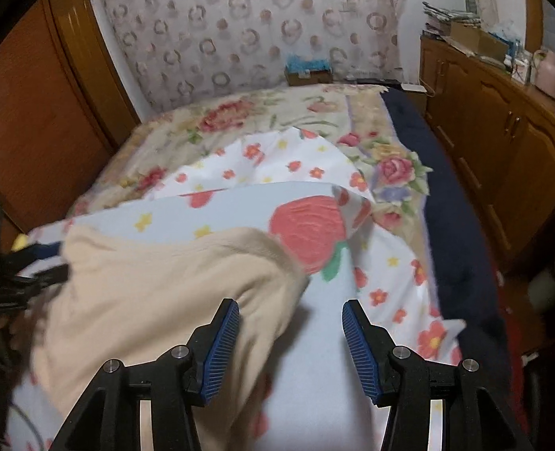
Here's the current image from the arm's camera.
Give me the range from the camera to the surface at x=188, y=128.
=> That's 101.5 centimetres.
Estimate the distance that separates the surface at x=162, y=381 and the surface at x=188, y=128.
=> That's roughly 113.3 centimetres.
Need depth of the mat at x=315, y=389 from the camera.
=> Estimated at 14.7 centimetres.
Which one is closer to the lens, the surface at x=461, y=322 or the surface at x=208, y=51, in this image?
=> The surface at x=461, y=322 is nearer the lens.
